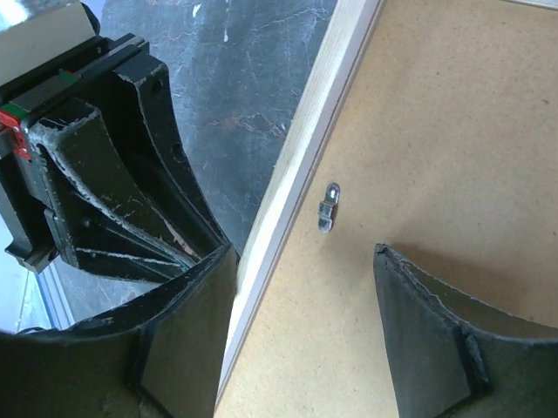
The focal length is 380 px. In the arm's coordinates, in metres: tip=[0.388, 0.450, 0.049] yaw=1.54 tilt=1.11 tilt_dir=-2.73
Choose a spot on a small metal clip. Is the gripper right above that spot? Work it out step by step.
Small metal clip: at (327, 206)
Going straight down, the gripper lands at: (342, 250)
Offset right in the picture ≈ -0.008 m
Offset up in the picture ≈ 0.020 m
Picture right, in the arm's axes = (cos(yaw), sin(yaw)) = (cos(1.54), sin(1.54)) = (0.031, 1.000)
Picture up, in the arm's axes = (-sin(yaw), cos(yaw)) = (-1.000, 0.031)
Move = offset right * picture right + offset up * picture up = -0.008 * (0.031, 1.000) + 0.020 * (-1.000, 0.031) = (-0.020, -0.007) m
New position = tip + move = (0.388, 0.450) + (-0.020, -0.007) = (0.368, 0.443) m
Length of the move = sqrt((-0.020)^2 + (-0.007)^2) = 0.021 m
Lined up (within 0.02 m)? 0.021 >= 0.02, so no
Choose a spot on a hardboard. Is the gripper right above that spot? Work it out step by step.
Hardboard: at (499, 160)
Going straight down, the gripper lands at: (342, 250)
Offset right in the picture ≈ 0.066 m
Offset up in the picture ≈ 0.032 m
Picture right, in the arm's axes = (cos(yaw), sin(yaw)) = (cos(1.54), sin(1.54)) = (0.031, 1.000)
Picture up, in the arm's axes = (-sin(yaw), cos(yaw)) = (-1.000, 0.031)
Move = offset right * picture right + offset up * picture up = 0.066 * (0.031, 1.000) + 0.032 * (-1.000, 0.031) = (-0.030, 0.067) m
New position = tip + move = (0.388, 0.450) + (-0.030, 0.067) = (0.358, 0.517) m
Length of the move = sqrt((-0.030)^2 + 0.067^2) = 0.073 m
Lined up (within 0.02 m)? 0.073 >= 0.02, so no
